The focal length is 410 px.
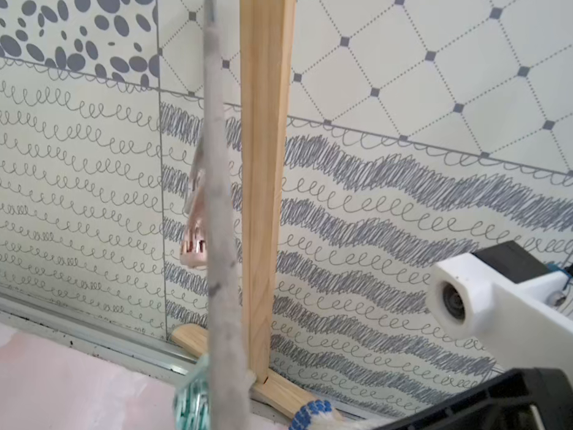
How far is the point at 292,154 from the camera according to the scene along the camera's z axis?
36.1cm

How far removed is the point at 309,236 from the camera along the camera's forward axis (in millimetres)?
396

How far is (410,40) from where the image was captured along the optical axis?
0.306 meters

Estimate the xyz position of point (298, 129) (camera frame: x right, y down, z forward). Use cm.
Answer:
(0.7, -6.3, 35.0)

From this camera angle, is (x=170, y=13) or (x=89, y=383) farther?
(x=89, y=383)

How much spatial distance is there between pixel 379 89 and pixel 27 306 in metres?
0.488

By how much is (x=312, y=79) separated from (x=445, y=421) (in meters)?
0.244

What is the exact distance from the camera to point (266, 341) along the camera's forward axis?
405 millimetres

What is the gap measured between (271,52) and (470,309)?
16.1 centimetres

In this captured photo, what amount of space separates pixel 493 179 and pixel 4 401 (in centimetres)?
47.2

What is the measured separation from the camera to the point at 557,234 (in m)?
0.350

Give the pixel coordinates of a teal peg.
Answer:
[195,422]

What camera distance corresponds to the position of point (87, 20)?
0.345 meters

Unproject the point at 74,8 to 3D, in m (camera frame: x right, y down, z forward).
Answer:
(-0.177, -0.159, 0.342)

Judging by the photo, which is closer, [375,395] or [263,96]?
[263,96]

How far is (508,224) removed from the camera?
35.3cm

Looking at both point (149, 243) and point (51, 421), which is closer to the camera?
point (51, 421)

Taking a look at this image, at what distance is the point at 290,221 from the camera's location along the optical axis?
39.2 centimetres
